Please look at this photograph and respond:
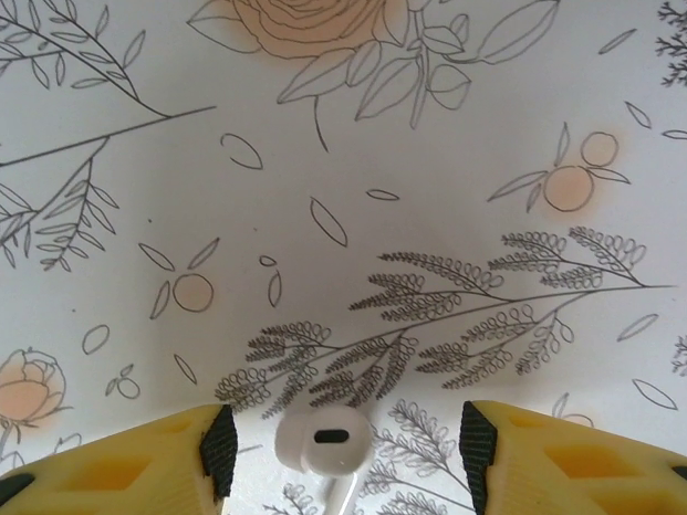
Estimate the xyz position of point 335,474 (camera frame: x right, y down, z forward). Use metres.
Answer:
(-0.002, 0.047, 0.092)

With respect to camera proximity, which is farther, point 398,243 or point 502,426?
point 398,243

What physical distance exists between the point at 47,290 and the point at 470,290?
3.86 inches

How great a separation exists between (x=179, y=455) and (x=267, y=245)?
4.7cm

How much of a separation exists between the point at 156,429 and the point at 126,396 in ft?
0.100

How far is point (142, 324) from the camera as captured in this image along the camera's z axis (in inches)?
3.94

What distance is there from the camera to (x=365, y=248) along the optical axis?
99 millimetres

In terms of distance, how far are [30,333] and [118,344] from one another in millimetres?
20

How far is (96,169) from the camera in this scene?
0.312ft

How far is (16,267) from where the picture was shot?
0.097 metres

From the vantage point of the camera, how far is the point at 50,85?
0.092 meters

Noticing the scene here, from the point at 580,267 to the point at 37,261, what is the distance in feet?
0.413

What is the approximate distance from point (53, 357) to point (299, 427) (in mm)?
60

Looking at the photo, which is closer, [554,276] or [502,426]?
[502,426]

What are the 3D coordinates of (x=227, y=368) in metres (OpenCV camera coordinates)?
(-0.028, 0.026, 0.102)

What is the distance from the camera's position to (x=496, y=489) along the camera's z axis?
0.075 meters

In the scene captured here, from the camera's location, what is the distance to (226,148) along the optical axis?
0.313 ft

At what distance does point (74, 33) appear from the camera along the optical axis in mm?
91

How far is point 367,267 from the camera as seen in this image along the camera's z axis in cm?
10.0

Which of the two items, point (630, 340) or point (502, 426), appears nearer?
point (502, 426)

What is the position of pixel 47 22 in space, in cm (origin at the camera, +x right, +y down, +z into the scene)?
(-6.3, -5.0, 9.1)
